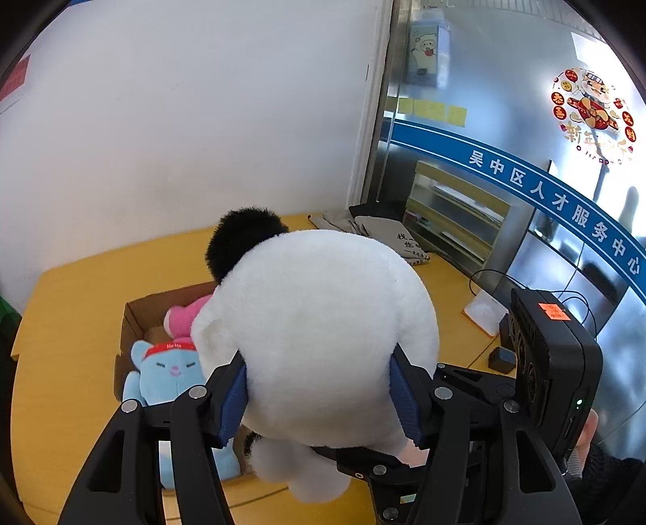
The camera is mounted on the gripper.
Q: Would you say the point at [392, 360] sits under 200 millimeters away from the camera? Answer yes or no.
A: yes
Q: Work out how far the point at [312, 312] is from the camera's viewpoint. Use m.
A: ~0.102 meters
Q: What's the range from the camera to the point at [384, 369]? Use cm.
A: ~10.0 centimeters
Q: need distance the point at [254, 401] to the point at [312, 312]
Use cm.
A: ~5.0 centimeters
